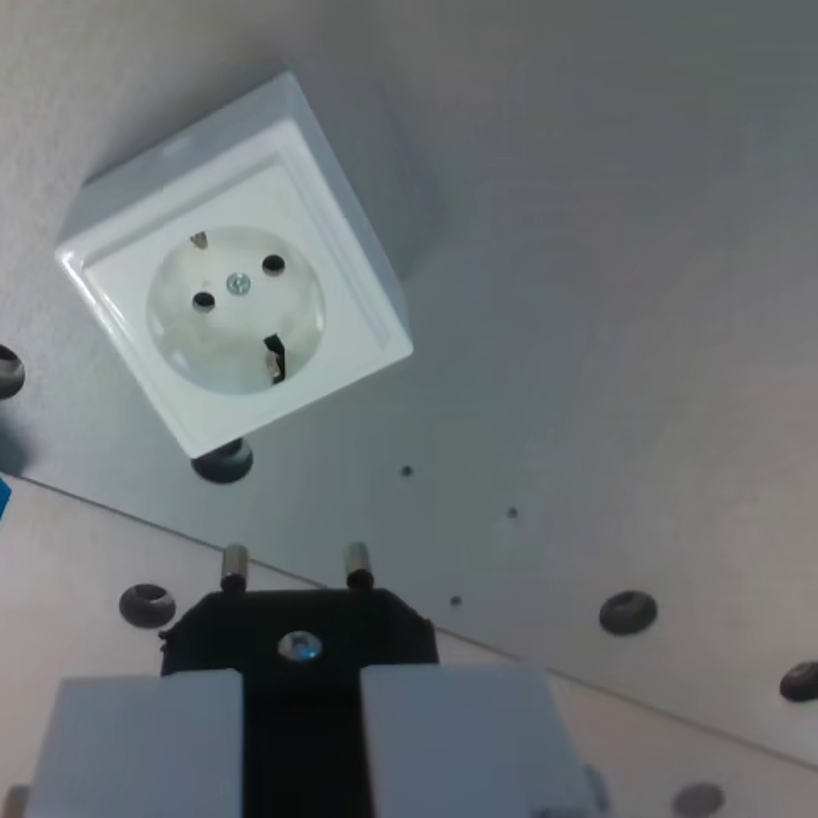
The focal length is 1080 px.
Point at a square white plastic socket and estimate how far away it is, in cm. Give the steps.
Pixel: (225, 256)
Endpoints: (163, 144), (299, 407)
Apparent size = sqrt((299 - 163)^2 + (407 - 144)^2) = 296 px
True size ≈ 6.8 cm
Depth = focal length * true size / apparent size = 1080 * 6.8 / 296 = 24.8 cm
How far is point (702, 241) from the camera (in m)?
0.276
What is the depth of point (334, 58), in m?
0.253
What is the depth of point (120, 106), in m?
0.260
